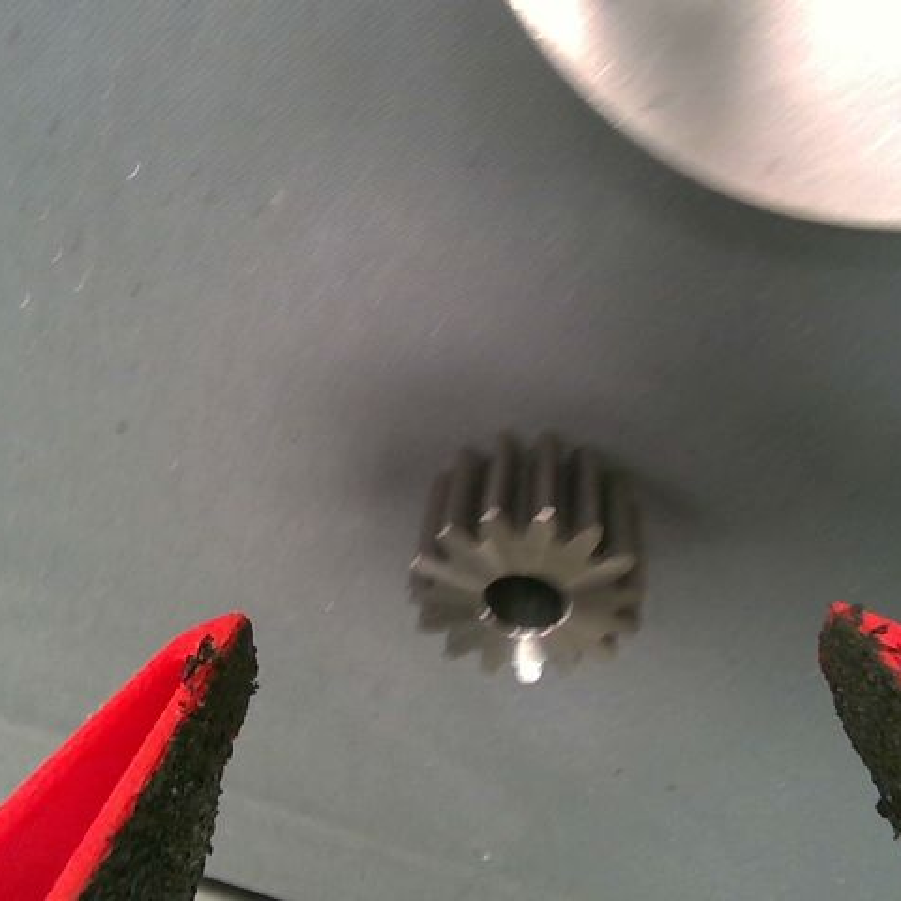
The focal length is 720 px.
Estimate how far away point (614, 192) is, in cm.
10.9
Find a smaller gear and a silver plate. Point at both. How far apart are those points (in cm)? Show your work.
Smaller gear: at (526, 565), depth ≈ 12.1 cm
Silver plate: at (808, 96), depth ≈ 9.2 cm
Gap in the image plane ≈ 7.4 cm
Depth gap = 12.1 - 9.2 = 2.9 cm
Distance = sqrt(gap in the image plane^2 + depth gap^2) = sqrt(7.4^2 + 2.9^2) = 7.9 cm
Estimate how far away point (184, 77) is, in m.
0.106
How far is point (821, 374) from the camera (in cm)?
12.2
